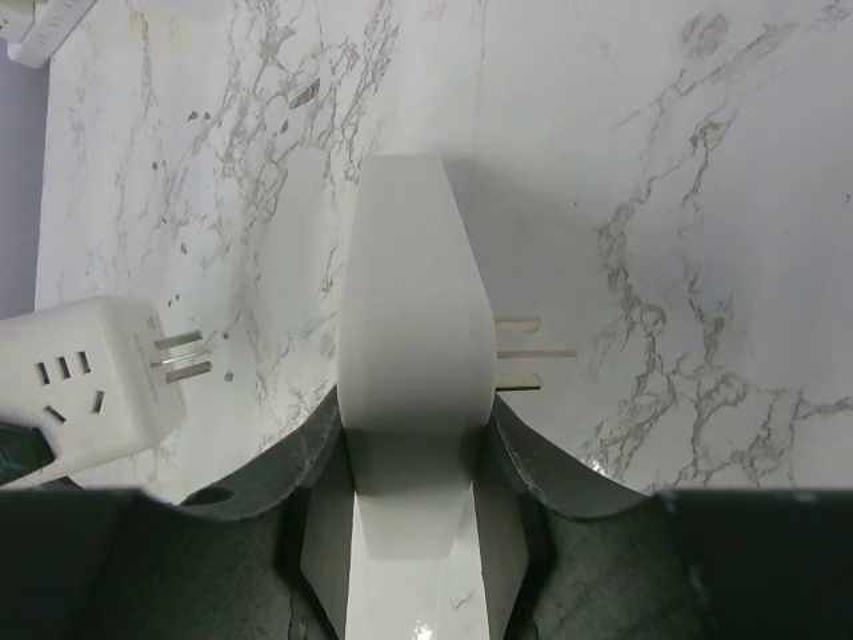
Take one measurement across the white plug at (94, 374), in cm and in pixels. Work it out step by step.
Physical span ≈ 5.6 cm
Opposite edges: (77, 303), (115, 457)
Span in pixels = √((115 − 77)² + (457 − 303)²) = 159 px
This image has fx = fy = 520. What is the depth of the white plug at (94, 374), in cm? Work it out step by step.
Distance = focal length × physical span / span in pixels = 520 × 5.6 / 159 = 18.3 cm
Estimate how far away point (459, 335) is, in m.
0.105
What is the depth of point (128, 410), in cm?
18.2
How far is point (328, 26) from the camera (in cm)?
26.6
